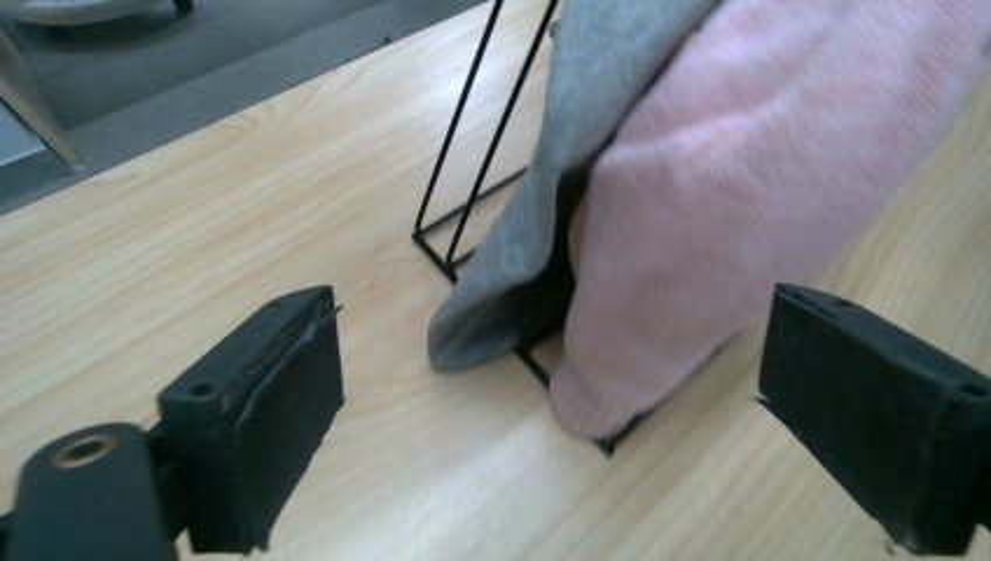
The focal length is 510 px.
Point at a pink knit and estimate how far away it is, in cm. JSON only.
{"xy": [779, 134], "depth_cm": 10.9}
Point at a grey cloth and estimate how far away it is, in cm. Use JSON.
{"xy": [618, 38], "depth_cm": 13.7}
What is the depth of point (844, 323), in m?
0.08
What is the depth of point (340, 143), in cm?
34.0
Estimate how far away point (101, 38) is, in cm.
139.1
